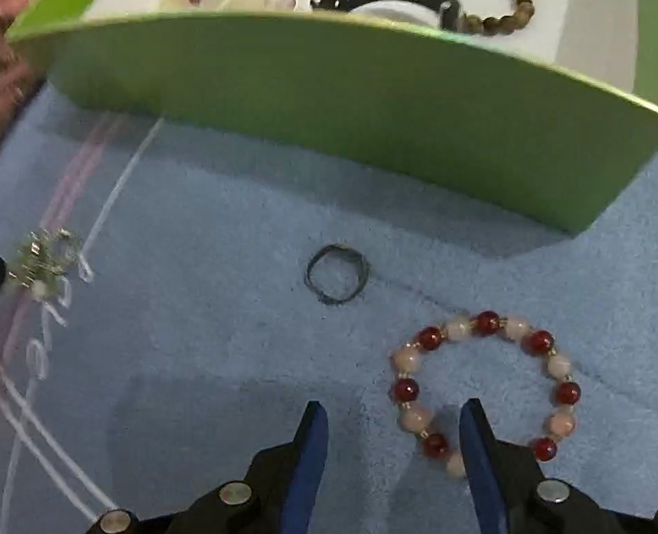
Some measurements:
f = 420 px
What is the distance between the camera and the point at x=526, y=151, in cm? About 10.5 cm.
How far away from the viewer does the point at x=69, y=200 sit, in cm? About 19.4 cm.
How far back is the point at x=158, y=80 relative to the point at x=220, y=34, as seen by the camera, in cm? About 4.3 cm.
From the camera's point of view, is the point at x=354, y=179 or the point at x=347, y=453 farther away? The point at x=354, y=179.
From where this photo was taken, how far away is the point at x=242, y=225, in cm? About 16.3 cm.
